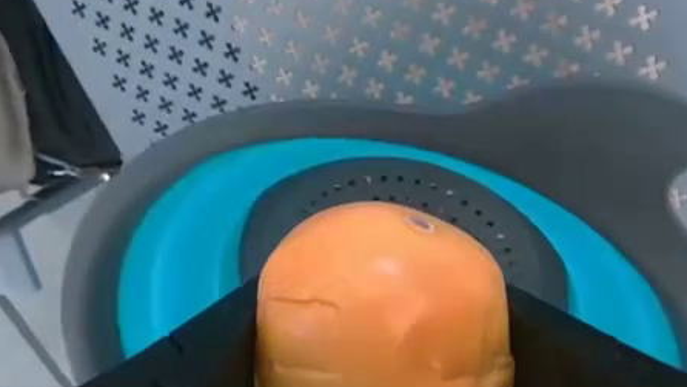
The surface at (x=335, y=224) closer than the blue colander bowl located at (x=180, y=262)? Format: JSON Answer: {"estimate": true}
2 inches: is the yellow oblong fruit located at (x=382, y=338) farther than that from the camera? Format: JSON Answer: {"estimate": true}
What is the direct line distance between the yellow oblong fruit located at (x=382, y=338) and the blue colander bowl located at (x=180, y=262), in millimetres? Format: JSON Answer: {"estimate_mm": 109}
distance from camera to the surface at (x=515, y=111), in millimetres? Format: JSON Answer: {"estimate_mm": 97}
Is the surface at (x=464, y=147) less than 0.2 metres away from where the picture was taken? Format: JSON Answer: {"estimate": true}
